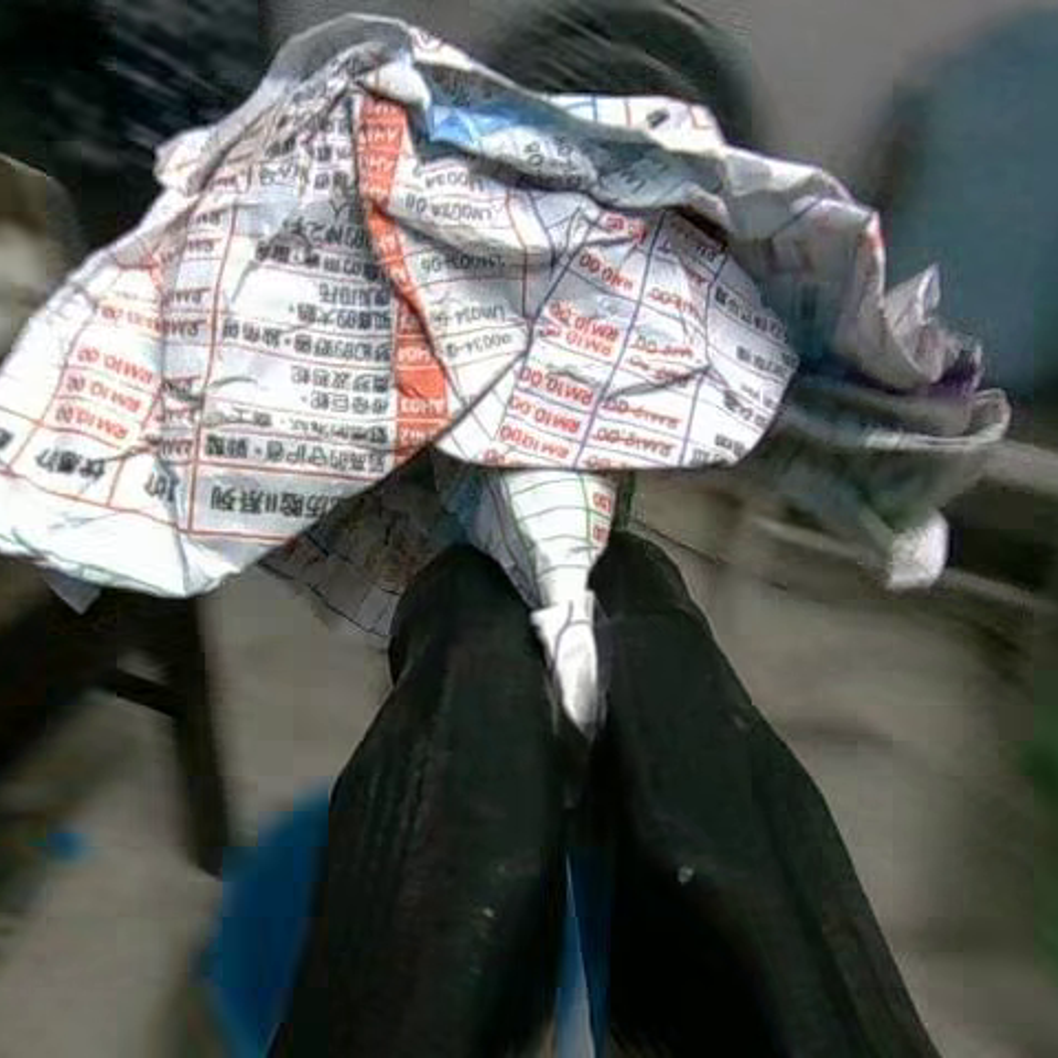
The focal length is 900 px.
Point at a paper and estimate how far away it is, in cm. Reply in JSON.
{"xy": [413, 252], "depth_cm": 9.5}
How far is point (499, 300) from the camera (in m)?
0.10
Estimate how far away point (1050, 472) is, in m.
0.97
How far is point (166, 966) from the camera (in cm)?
84.4
